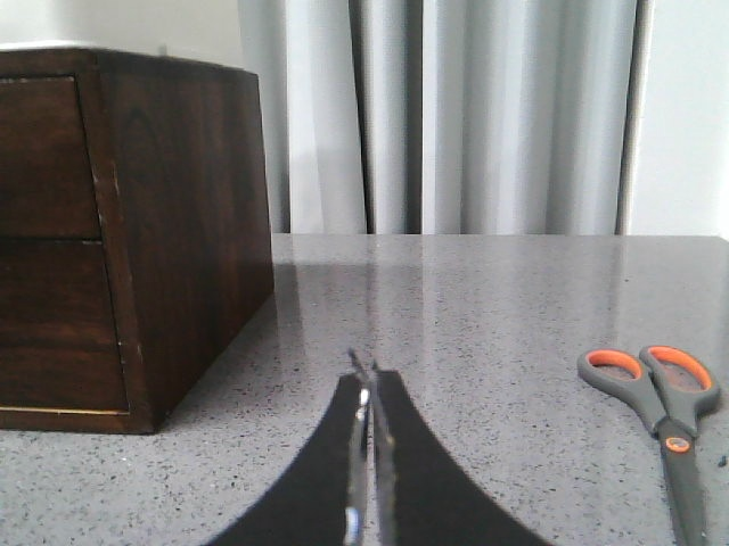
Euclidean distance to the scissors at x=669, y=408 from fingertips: 26.7 centimeters
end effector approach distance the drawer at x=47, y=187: 17.7 centimeters
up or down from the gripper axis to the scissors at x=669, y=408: Down
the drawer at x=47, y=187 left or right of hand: Left
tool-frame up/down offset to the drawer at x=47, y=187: 0.7 centimeters up
